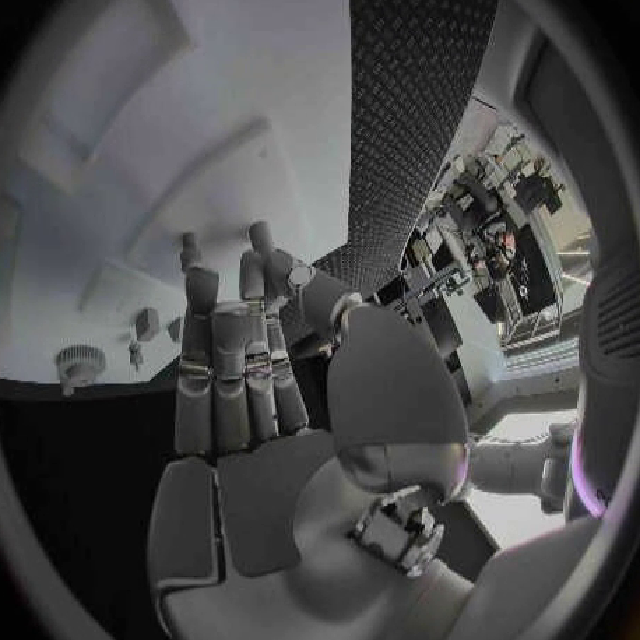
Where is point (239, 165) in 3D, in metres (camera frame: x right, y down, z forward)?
(-0.043, -0.068, 0.085)

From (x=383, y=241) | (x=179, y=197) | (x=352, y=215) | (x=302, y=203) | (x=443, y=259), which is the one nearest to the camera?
(x=179, y=197)

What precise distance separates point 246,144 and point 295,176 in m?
0.043

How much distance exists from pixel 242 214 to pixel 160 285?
0.267 ft

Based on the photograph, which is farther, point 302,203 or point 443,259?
point 443,259

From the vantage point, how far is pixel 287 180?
0.114 metres

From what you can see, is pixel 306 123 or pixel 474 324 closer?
pixel 306 123

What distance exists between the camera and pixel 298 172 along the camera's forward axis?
0.114m

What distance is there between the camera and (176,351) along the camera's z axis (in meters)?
0.224

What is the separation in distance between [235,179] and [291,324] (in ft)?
1.150

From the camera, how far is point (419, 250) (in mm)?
1316

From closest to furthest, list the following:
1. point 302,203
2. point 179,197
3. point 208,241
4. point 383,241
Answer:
point 179,197
point 208,241
point 302,203
point 383,241

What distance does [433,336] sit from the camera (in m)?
1.129

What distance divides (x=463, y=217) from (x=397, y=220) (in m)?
2.740

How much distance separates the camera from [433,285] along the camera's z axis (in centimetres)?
121.2

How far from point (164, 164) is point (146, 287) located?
0.279 ft

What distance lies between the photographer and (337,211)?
0.567ft

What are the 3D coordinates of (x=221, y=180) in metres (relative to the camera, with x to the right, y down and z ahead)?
(-0.054, -0.062, 0.085)

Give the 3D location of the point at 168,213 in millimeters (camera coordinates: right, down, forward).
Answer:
(-84, -49, 78)

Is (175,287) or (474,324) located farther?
(474,324)

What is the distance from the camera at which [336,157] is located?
0.384 ft

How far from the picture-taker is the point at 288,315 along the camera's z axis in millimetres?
365
